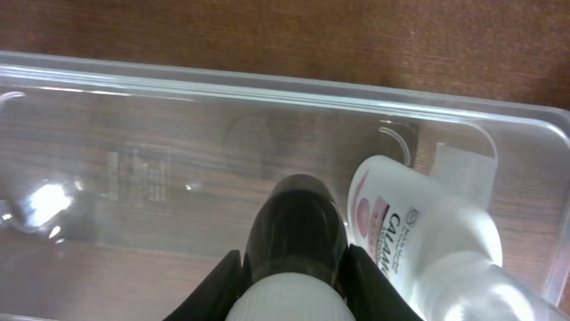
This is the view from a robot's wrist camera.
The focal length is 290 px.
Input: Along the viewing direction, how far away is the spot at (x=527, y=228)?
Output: approx. 7.7 inches
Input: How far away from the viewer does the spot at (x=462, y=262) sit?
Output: approx. 3.6 inches
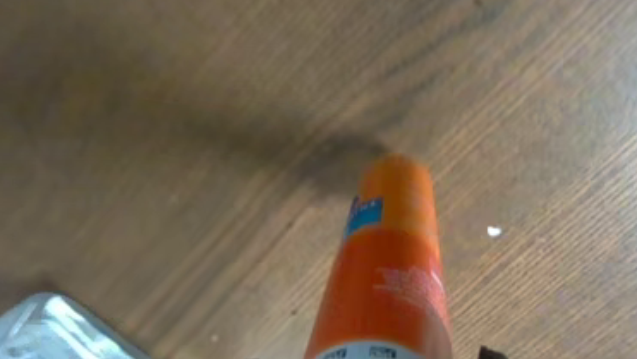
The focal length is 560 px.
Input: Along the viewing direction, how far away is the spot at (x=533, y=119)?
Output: approx. 8.1 inches
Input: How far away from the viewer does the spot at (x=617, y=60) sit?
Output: approx. 7.7 inches
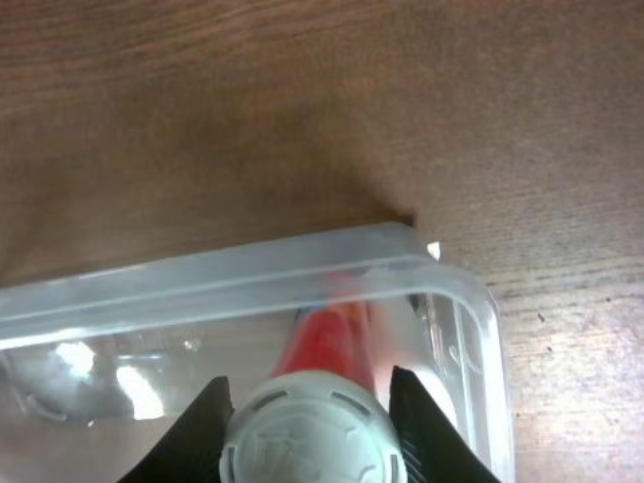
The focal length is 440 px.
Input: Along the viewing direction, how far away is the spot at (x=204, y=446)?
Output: approx. 2.6 inches
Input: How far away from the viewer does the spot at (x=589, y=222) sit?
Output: approx. 9.2 inches
